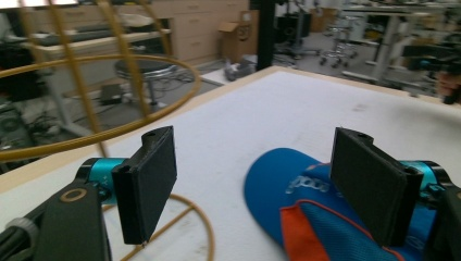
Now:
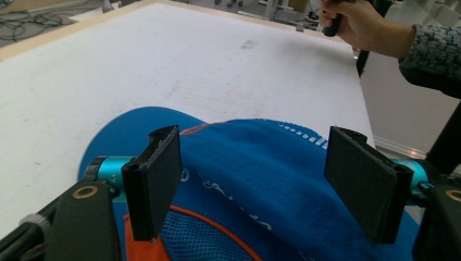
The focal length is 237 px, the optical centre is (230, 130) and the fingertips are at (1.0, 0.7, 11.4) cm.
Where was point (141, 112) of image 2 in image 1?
[278, 151]
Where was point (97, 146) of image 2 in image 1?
[255, 170]
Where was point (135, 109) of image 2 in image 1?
[274, 149]
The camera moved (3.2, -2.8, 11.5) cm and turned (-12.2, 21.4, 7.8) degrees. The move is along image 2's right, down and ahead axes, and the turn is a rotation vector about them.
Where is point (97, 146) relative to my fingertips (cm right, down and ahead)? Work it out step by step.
Match in image 1: (255, 170)
Lens distortion: small
With the camera's turn undone = (255, 170) rotated by (12.2, -21.4, -7.8) degrees = (167, 121)
Disparity in x = 167 - 97 = 70 px
Pixels from centre = 167 - 230 = -63 px
Depth = (focal length × move right - pixels from centre × move ahead) / disparity = (237 × 3.2 - (-63) × 11.5) / 70 = (758.4 - (-724.5)) / 70 = 1482.9 / 70 = 21.2 cm
Right of the camera ≈ -12.1 cm
Down from the camera ≈ 1.4 cm
From the fingertips = (right, down, depth) - fingertips = (-12.1, 1.4, 21.2) - (1.0, 0.7, 11.4) = (-13.1, 0.7, 9.8) cm
Between the fingers? no
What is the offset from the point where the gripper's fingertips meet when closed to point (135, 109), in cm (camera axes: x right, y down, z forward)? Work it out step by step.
Match in image 1: (274, 149)
Lens distortion: small
With the camera's turn undone = (274, 149) rotated by (12.2, -21.4, -7.8) degrees = (183, 98)
Disparity in x = 183 - 135 = 48 px
Pixels from centre = 183 - 230 = -47 px
Depth = (focal length × move right - pixels from centre × move ahead) / disparity = (237 × 3.2 - (-47) × 11.5) / 48 = (758.4 - (-540.5)) / 48 = 1298.9 / 48 = 27.1 cm
Right of the camera = (x - centre x) × depth / focal length = (135 - 230) × 27.1 / 237 = -10.9 cm
Down from the camera = (y - centre y) × depth / focal length = (109 - 130) × 27.1 / 237 = -2.4 cm
From the fingertips = (right, down, depth) - fingertips = (-10.9, -2.4, 27.1) - (1.0, 0.7, 11.4) = (-11.9, -3.1, 15.7) cm
Between the fingers? no
